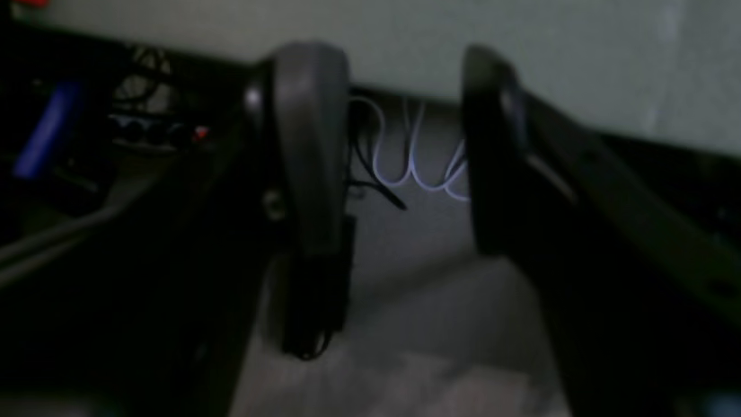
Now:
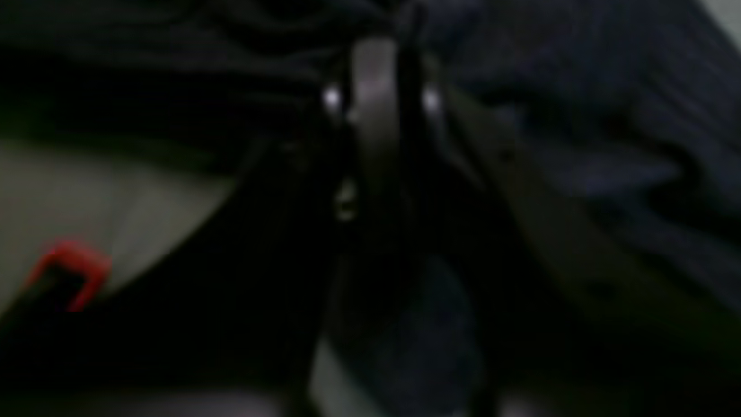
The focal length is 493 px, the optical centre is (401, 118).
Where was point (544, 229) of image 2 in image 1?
on the gripper
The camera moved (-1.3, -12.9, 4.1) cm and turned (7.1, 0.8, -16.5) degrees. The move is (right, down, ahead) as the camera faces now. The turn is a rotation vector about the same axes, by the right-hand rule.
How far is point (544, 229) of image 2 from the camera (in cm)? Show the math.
In image 1: it moves with the camera, so can't triangulate
Depth by eye ≈ 6.5 cm
